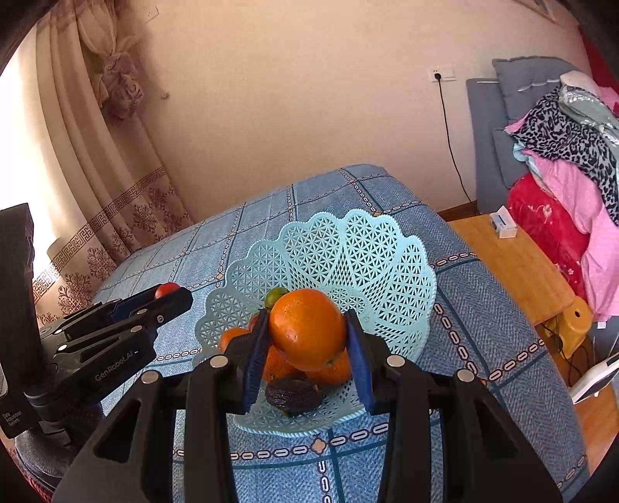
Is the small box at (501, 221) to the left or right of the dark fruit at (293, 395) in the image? right
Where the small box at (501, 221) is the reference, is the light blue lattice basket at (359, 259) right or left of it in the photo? left
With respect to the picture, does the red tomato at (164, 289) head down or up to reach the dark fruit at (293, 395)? down
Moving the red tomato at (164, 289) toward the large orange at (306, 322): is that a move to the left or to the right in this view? right
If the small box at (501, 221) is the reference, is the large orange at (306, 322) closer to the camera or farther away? closer
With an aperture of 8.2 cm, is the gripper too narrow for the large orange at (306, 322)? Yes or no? no
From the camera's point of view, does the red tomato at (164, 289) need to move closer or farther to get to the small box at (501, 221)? farther
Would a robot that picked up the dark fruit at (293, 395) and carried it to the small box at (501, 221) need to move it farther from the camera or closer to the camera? farther
